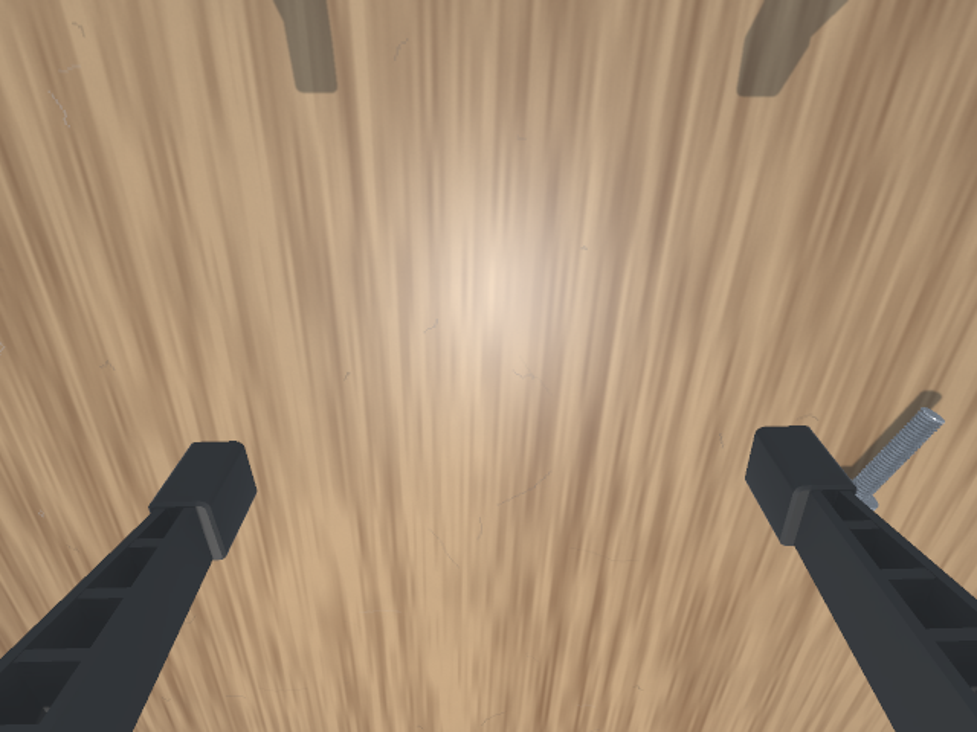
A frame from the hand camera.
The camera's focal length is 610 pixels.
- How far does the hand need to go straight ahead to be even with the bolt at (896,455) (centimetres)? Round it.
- about 8 centimetres
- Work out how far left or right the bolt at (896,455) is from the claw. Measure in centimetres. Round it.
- right: 14 centimetres
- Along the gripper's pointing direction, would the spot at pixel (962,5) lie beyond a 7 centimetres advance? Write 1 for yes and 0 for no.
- 1
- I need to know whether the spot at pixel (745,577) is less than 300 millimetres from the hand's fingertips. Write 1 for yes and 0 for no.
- 1
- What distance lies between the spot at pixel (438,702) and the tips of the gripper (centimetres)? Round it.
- about 26 centimetres
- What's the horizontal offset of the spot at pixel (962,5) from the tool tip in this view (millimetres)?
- right: 115 millimetres
